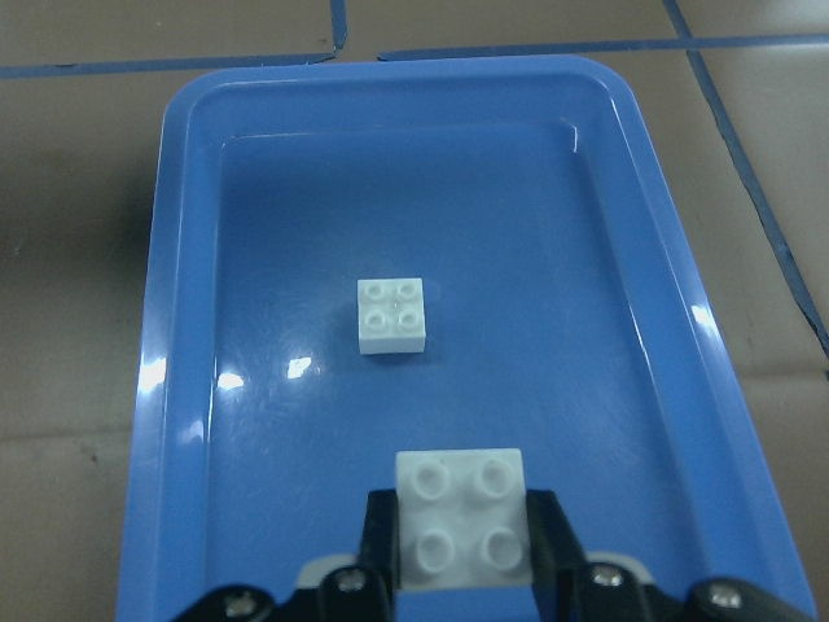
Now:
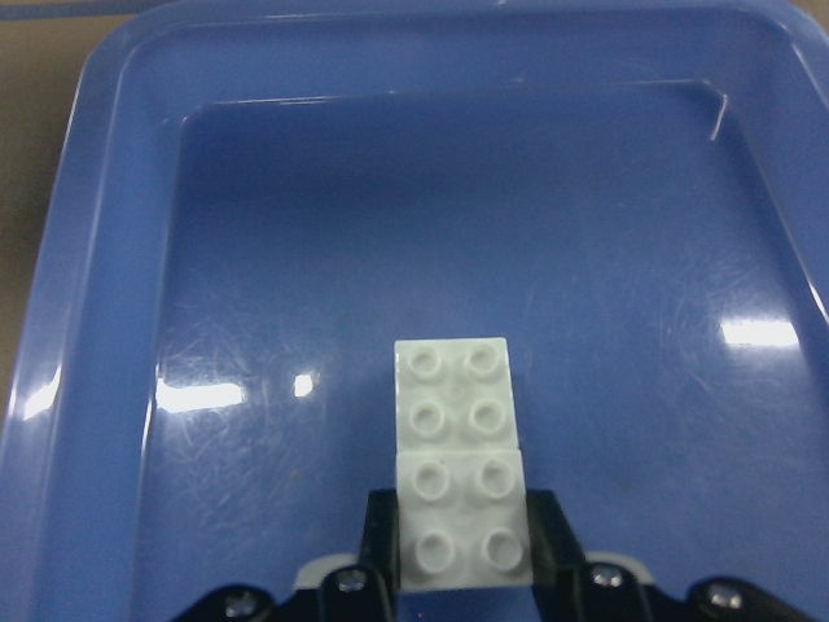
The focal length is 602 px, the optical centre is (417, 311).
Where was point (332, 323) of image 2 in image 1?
[323, 273]
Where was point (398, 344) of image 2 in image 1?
[362, 281]
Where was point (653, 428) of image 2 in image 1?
[512, 331]
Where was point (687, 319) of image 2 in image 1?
[538, 270]
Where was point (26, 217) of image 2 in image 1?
[127, 210]
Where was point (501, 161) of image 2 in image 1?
[430, 173]
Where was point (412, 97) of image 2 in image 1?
[373, 131]
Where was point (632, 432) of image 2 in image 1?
[500, 333]
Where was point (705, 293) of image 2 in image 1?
[550, 254]
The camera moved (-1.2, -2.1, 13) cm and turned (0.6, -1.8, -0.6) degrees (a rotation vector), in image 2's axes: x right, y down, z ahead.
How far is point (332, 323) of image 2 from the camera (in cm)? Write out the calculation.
Match in image 1: (323, 273)
Lens distortion: small
With the camera's turn undone = (323, 273) rotated by (-0.6, 1.8, 0.6) degrees = (343, 279)
Shift in y = 279 - 323 = -44 px
Pixels from centre = 279 - 311 = -32 px
Depth = (focal length * move down - pixels from centre * move ahead) / shift = (602 * (-2.1) - (-32) * 13) / (-44) = (-1264.2 - (-416)) / (-44) = -848.2 / (-44) = 19.3 cm
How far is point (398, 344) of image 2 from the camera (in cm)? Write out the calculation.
Match in image 1: (362, 281)
Lens distortion: small
With the camera's turn undone = (362, 281) rotated by (-0.6, 1.8, 0.6) degrees = (381, 287)
Shift in y = 287 - 344 = -57 px
Pixels from centre = 287 - 311 = -24 px
Depth = (focal length * move down - pixels from centre * move ahead) / shift = (602 * (-2.1) - (-24) * 13) / (-57) = (-1264.2 - (-312)) / (-57) = -952.2 / (-57) = 16.7 cm
